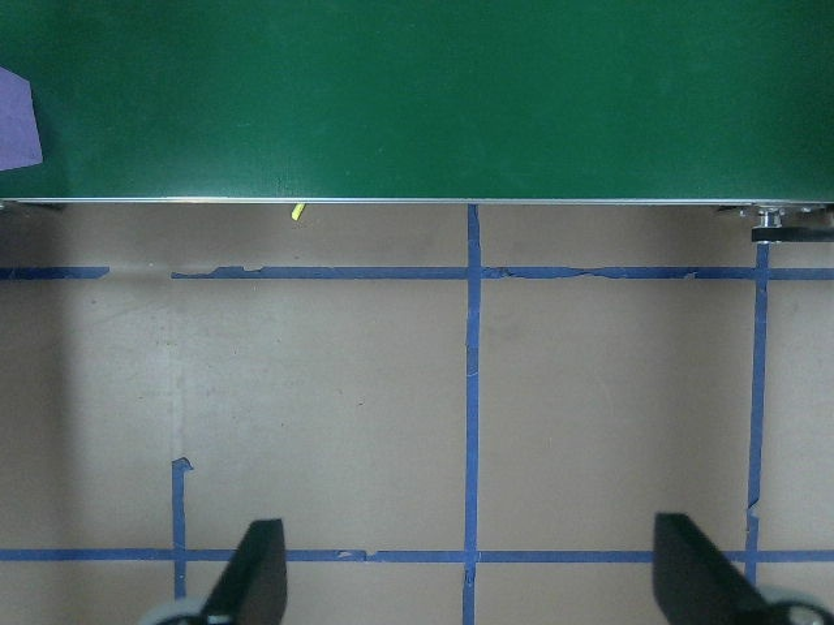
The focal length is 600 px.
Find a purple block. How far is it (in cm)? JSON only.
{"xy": [18, 129], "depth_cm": 39.9}
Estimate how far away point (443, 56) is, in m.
0.419
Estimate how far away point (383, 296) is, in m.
0.500
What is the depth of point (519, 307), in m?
0.500
